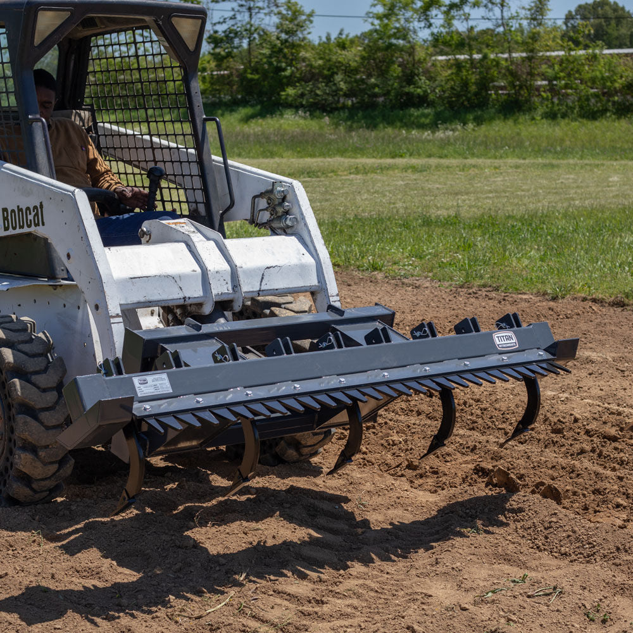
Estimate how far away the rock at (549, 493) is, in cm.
435.9
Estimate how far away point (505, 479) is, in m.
4.512
